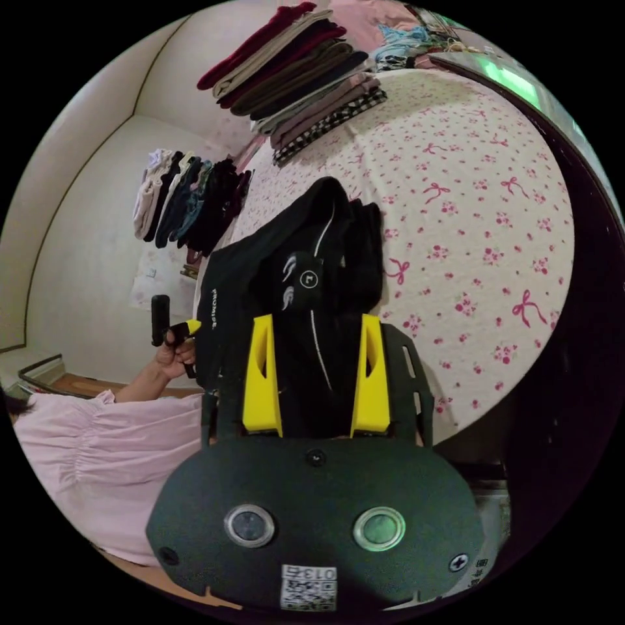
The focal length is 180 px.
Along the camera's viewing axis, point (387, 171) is 22 cm out.
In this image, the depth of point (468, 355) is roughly 13 cm.
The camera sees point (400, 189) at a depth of 20 cm.
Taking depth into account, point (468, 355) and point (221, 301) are 35 cm apart.
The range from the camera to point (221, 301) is 29 cm.
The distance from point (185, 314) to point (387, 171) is 260 cm.
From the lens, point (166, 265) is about 194 cm away.
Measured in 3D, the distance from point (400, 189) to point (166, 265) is 276 cm.
